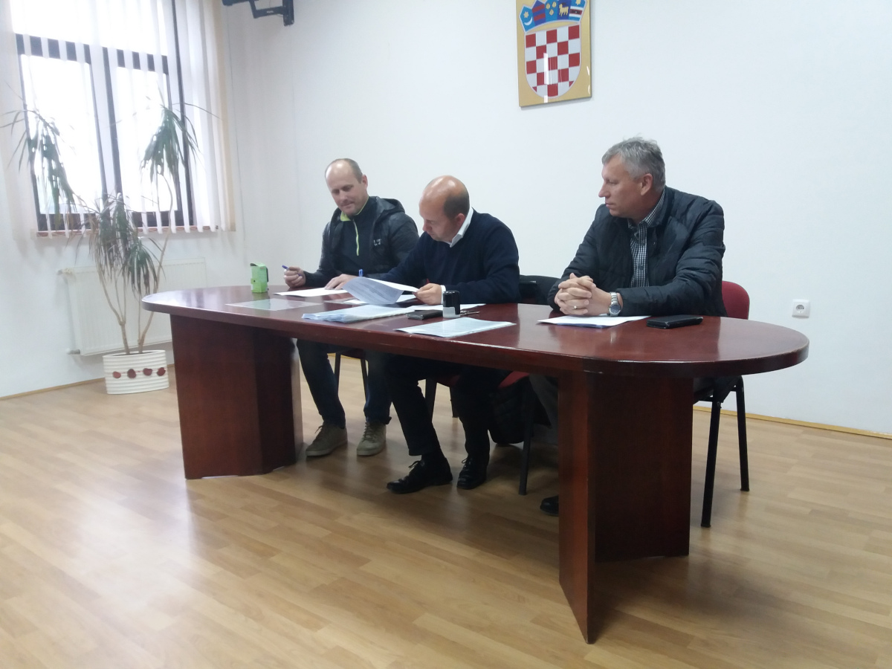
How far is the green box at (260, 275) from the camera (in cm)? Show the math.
Edge pixels: (258, 263), (260, 293)
Real size ≈ 14.0 cm
Size in the image = √((260 - 258)² + (293 - 263)²) = 30 px
Focal length ≈ 720 px
Depth = focal length · real size / size in the image = 720 · 14.0 / 30 = 336.0 cm
